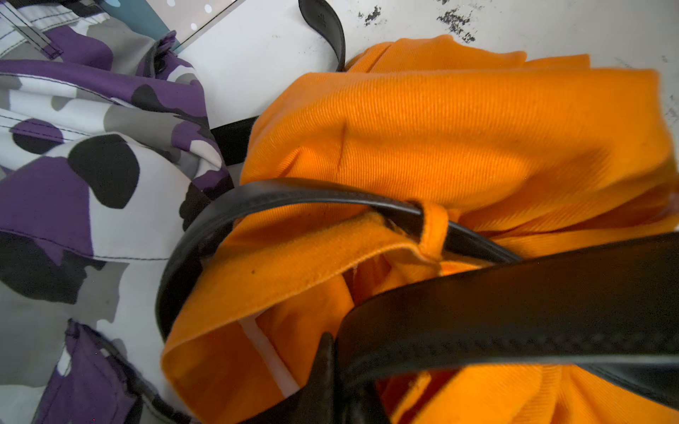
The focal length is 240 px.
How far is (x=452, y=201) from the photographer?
0.12 meters

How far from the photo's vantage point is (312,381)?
0.07m

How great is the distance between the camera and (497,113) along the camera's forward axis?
90mm

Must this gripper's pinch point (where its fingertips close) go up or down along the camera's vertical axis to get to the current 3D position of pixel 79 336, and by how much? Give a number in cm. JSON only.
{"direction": "down", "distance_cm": 2.3}

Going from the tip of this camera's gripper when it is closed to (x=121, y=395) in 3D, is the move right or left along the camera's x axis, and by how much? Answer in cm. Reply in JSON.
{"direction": "left", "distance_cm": 11.6}

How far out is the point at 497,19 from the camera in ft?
0.84

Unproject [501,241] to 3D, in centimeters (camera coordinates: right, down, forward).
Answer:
(8.3, 1.7, 12.2)

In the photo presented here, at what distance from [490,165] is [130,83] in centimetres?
25.6

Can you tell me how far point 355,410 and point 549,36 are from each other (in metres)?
0.35

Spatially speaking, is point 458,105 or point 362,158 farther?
point 362,158

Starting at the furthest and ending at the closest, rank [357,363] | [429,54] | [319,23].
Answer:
[319,23] > [429,54] > [357,363]

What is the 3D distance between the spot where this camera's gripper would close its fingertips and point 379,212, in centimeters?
5.1

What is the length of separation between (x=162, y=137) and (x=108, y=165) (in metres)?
0.04

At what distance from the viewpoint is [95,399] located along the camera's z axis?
0.14 m

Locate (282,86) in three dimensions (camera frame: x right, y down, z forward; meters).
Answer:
(-0.061, -0.124, 0.261)

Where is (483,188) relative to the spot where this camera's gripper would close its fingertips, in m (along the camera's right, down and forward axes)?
(0.068, -0.059, 0.017)

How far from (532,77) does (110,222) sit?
0.21m

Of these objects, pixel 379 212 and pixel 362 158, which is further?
pixel 362 158

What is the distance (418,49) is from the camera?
177 mm

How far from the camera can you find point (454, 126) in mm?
97

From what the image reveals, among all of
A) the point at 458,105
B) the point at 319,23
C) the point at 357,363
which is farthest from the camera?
the point at 319,23

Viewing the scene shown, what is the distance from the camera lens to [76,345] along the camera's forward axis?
14.6 centimetres

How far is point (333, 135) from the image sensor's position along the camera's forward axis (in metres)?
0.12

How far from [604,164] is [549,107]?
1.18 inches

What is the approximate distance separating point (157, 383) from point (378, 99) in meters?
0.18

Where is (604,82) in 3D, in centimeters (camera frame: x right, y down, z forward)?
(9.4, -4.1, 8.4)

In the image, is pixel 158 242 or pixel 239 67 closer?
pixel 158 242
